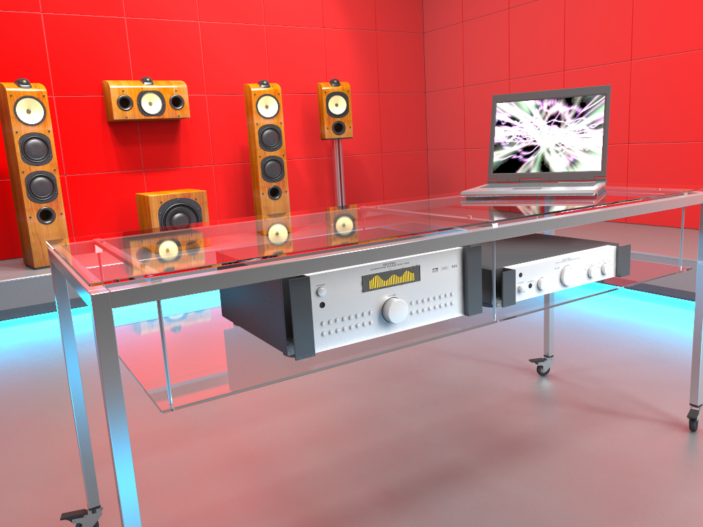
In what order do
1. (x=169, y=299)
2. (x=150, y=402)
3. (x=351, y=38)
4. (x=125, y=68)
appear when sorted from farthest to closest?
(x=351, y=38) > (x=125, y=68) > (x=169, y=299) > (x=150, y=402)

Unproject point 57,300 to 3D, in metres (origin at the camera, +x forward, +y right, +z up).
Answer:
(1.29, -0.62, -0.08)

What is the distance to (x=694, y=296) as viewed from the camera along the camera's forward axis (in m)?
2.98

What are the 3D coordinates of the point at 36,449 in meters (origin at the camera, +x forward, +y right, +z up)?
(1.84, -0.95, -0.56)

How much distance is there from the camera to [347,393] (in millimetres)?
2122

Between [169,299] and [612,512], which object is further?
[169,299]

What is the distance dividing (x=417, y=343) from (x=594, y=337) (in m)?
1.66

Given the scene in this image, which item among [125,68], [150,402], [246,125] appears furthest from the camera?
[246,125]

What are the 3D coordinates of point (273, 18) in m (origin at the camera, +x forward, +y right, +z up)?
(4.56, -0.58, 1.83)

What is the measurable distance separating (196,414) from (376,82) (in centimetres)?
376

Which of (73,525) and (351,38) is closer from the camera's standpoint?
(73,525)

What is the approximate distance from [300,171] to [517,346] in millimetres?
2813

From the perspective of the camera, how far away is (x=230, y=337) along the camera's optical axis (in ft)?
4.08

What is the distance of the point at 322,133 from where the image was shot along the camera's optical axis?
4.46m

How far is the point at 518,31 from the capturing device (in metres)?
4.41

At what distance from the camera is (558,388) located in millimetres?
2068

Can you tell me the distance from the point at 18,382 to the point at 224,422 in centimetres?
101

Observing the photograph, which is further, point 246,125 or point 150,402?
point 246,125

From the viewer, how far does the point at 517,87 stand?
449 centimetres

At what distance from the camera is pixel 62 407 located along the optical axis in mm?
2144

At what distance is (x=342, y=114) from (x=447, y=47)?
4.40 ft

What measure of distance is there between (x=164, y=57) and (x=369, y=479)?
354 cm

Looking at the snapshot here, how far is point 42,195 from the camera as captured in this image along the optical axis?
3.42 metres
